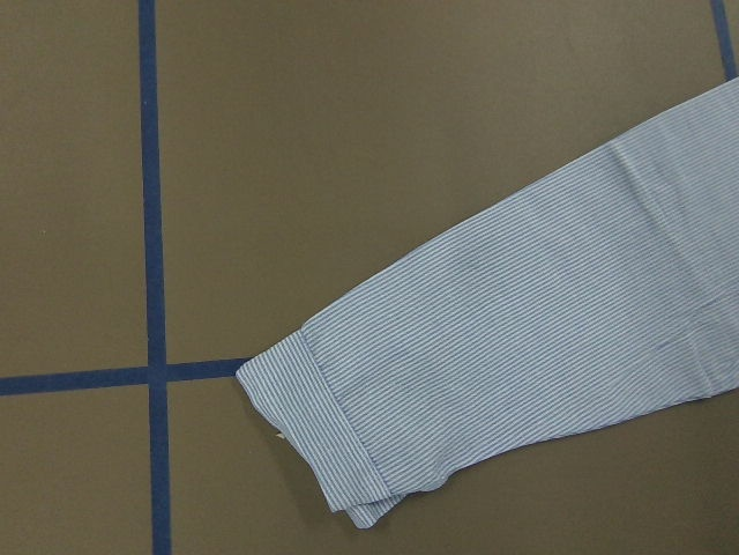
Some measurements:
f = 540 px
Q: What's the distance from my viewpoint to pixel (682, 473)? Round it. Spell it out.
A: Thirty-four centimetres
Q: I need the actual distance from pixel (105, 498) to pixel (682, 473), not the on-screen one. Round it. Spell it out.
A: Thirty-four centimetres
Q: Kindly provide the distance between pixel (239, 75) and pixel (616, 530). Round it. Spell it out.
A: Thirty-six centimetres
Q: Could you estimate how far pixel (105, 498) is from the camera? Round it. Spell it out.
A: Twenty-nine centimetres
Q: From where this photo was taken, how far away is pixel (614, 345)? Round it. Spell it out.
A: Thirty-four centimetres
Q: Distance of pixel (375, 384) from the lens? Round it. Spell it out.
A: Thirty-two centimetres
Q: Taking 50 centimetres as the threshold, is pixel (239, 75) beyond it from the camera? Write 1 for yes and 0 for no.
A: 0
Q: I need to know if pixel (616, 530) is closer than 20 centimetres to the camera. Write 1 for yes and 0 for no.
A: 0
